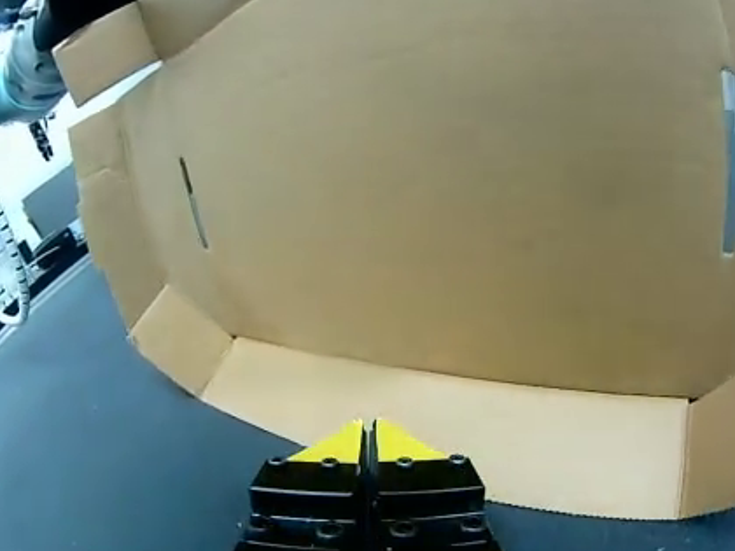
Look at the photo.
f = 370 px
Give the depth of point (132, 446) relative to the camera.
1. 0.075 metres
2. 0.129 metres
2. 0.129 metres
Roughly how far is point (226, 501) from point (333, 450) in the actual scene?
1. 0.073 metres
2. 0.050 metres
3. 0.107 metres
2. 0.050 metres
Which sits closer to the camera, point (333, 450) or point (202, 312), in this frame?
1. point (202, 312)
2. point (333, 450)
2. point (333, 450)
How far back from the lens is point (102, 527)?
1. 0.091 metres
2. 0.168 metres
1. 0.091 metres
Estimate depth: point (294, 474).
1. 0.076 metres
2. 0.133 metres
1. 0.076 metres
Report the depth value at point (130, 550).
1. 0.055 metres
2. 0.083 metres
2. 0.083 metres
